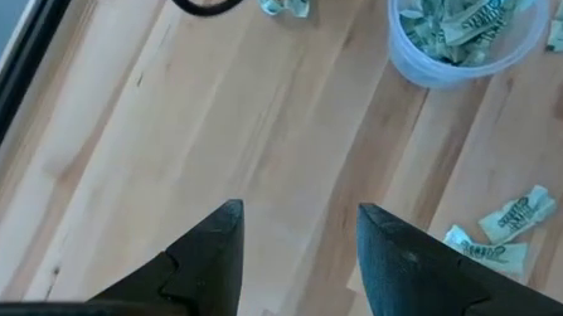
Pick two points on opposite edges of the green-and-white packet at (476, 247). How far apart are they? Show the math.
Real span ≈ 6.3 cm
Endpoints: (445, 239), (524, 260)
Apparent span = √((524 − 445)² + (260 − 239)²) = 82 px
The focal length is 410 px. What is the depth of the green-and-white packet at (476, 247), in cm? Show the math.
Distance = focal length × real span / apparent span = 410 × 6.3 / 82 = 31.5 cm
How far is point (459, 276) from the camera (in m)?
0.07
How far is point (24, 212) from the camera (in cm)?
39.8
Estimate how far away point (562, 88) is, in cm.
35.0
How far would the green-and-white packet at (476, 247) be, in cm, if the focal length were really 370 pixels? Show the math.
Distance = focal length × real span / apparent span = 370 × 6.3 / 82 = 28.4 cm
